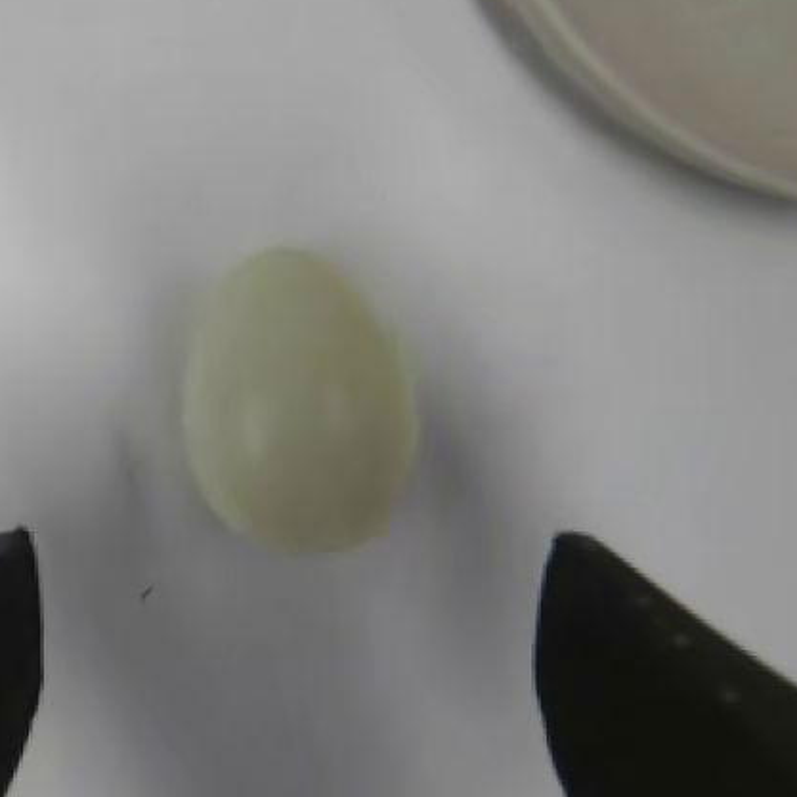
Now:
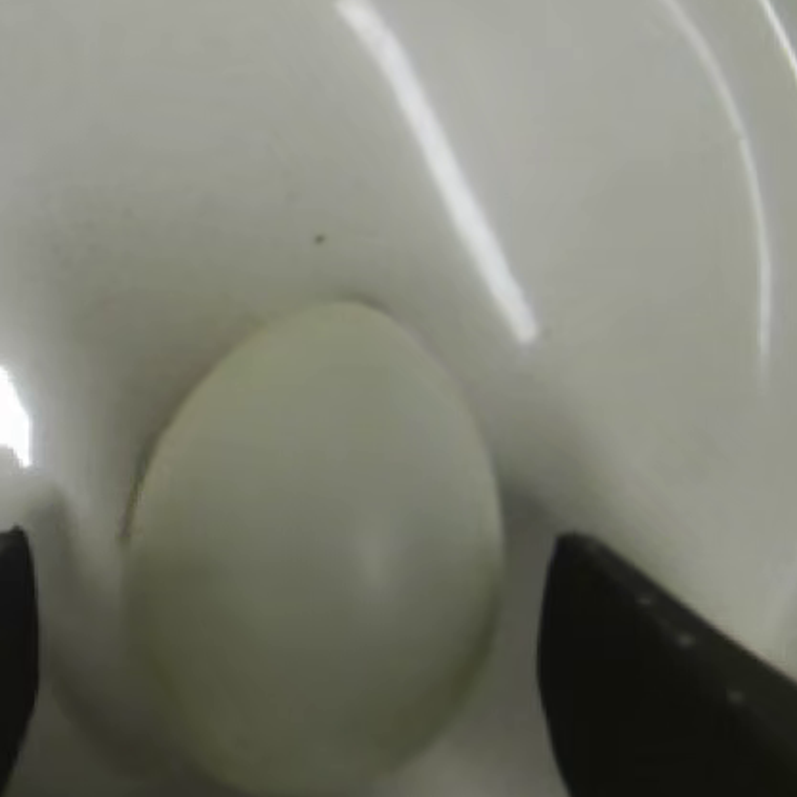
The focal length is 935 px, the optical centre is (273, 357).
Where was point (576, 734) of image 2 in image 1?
on the gripper
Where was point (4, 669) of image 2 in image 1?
on the gripper
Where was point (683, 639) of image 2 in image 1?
on the gripper
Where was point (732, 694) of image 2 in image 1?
on the gripper
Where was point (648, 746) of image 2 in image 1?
on the gripper
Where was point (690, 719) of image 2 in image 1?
on the gripper
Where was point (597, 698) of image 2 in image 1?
on the gripper
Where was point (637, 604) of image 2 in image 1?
on the gripper
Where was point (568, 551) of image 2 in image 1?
on the gripper
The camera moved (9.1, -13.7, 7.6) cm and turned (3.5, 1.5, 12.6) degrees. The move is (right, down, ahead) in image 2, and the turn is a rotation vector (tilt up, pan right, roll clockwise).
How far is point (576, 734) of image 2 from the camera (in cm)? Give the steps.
Same point in image 1: it moves with the camera, so can't triangulate
Depth by eye ≈ 10.9 cm
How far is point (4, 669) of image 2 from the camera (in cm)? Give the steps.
Same point in image 1: it moves with the camera, so can't triangulate
Depth by eye ≈ 10.7 cm
